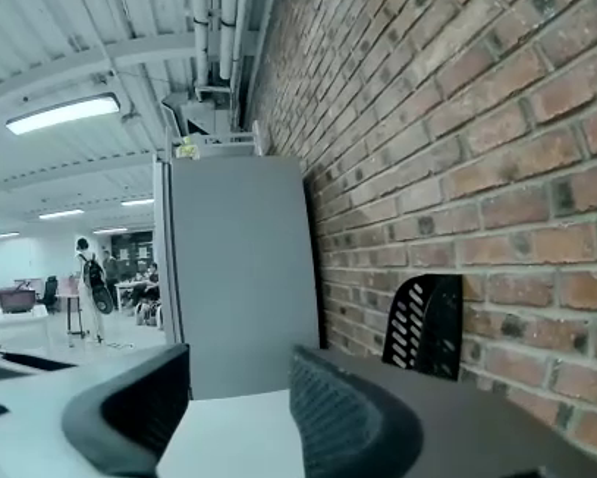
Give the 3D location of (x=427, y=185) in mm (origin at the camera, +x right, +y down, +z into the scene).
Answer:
(261, -104, 432)

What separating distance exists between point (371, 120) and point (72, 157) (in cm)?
395.0

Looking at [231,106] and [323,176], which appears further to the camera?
[231,106]

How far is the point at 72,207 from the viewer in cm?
268.9

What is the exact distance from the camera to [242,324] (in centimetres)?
70.7

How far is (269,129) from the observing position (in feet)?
4.484

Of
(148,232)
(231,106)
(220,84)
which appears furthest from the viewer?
(148,232)

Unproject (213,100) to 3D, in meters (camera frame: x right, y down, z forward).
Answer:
(-0.712, -1.280, 1.716)

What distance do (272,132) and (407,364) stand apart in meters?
1.347

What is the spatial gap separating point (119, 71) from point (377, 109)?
2.040 meters

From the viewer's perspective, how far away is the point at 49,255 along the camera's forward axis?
238.1 centimetres

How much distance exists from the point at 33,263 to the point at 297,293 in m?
4.968

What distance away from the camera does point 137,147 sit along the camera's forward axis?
2.475 metres

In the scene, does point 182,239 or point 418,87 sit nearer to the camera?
point 418,87

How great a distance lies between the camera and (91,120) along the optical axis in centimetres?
166.3

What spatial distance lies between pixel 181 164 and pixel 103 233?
3.642 m

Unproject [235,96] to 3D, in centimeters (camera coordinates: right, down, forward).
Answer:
(-47.7, -122.3, 163.5)

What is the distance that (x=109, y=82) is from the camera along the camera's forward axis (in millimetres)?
1269

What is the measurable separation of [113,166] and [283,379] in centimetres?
363.3

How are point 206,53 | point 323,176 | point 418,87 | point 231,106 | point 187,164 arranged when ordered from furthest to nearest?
point 231,106
point 206,53
point 323,176
point 187,164
point 418,87

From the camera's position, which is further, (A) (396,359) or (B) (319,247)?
(B) (319,247)

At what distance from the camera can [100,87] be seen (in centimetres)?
126.1

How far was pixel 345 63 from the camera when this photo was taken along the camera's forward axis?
22.61 inches
